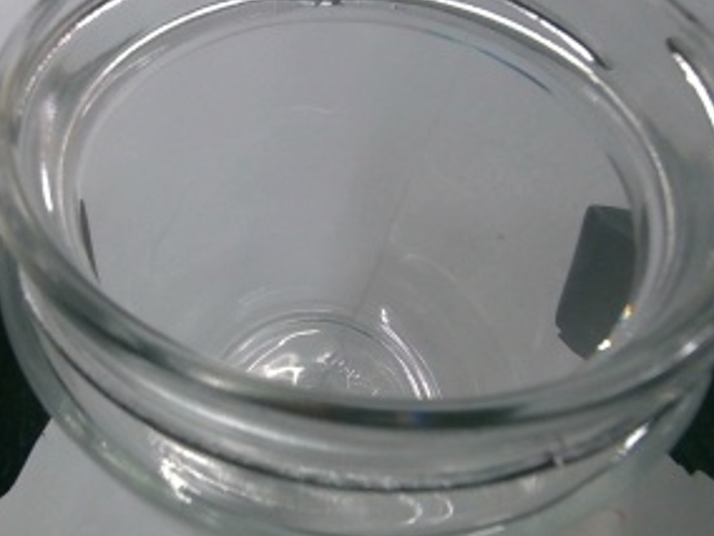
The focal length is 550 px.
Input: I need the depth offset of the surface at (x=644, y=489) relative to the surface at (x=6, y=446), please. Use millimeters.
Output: 111
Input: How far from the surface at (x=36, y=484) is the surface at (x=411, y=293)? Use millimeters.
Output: 144
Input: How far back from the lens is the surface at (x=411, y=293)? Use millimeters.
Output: 196
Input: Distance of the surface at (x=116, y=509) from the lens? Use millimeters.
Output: 170
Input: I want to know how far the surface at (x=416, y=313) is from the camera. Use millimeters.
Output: 193
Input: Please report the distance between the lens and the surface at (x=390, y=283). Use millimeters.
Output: 196
